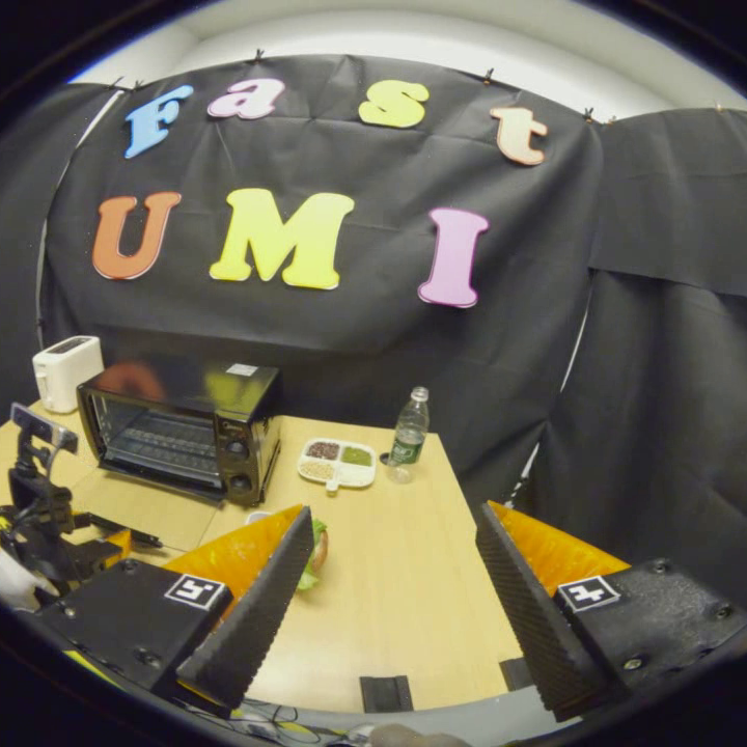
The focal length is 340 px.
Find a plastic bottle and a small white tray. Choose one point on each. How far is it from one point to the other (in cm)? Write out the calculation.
Plastic bottle: at (412, 421), depth ≈ 64.3 cm
Small white tray: at (325, 468), depth ≈ 66.9 cm
Difference across the image ≈ 21.4 cm
Depth difference = 66.9 − 64.3 = 2.6 cm
Total distance = √(difference across the image² + depth difference²) = √(21.4² + 2.6²) = 21.6 cm
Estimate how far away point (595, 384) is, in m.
0.829
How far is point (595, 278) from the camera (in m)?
0.837
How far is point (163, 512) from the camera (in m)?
0.434
